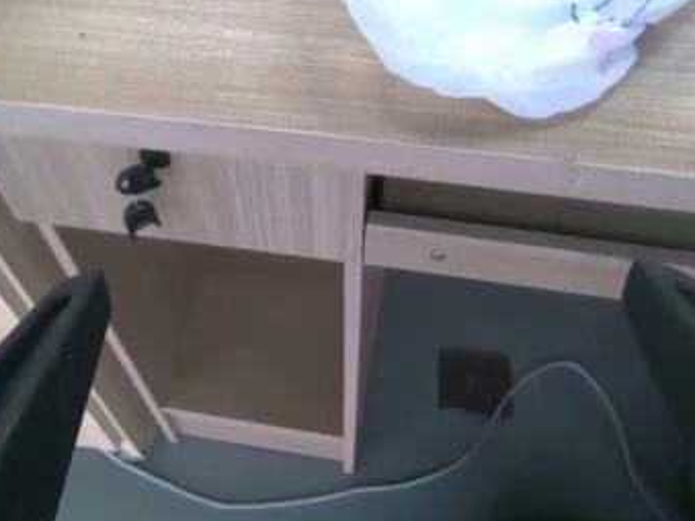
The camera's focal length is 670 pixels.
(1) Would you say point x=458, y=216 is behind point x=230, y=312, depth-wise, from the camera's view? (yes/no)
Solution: No
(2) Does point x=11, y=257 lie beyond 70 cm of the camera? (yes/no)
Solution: No
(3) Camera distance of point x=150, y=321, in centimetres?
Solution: I'd say 82.9 cm.
